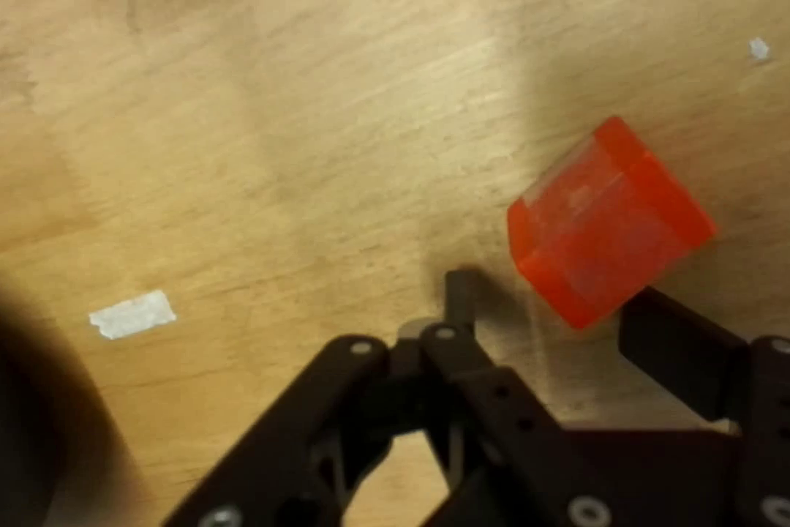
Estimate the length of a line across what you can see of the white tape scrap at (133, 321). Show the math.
Real size: about 1.4 cm
Endpoints: (126, 300), (138, 333)
Size in the image = sqrt((138 - 126)^2 + (333 - 300)^2) = 35 px
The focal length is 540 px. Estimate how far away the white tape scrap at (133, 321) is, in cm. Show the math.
Depth = focal length * real size / size in the image = 540 * 1.4 / 35 = 21.6 cm
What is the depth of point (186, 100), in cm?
16.9
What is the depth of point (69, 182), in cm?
19.1
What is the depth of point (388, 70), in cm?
15.1
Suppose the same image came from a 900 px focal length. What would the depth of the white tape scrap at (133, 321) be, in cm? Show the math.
Depth = focal length * real size / size in the image = 900 * 1.4 / 35 = 36.0 cm
